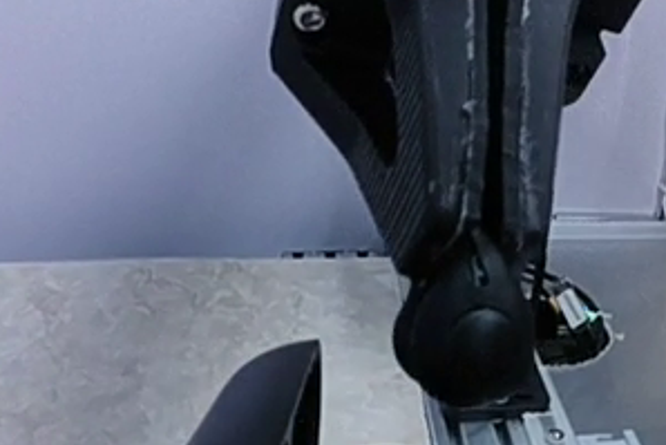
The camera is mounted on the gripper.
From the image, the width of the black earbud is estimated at 0.017 meters.
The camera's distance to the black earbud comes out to 0.093 meters.
